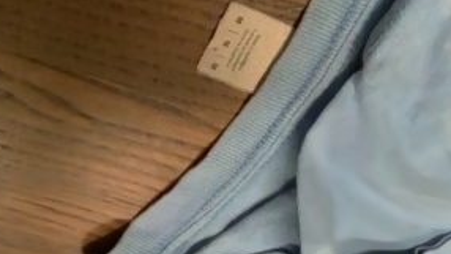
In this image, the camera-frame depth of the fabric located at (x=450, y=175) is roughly 7.8 inches.
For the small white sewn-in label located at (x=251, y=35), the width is 0.9 inches.
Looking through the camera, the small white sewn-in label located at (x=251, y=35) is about 6.6 inches away.
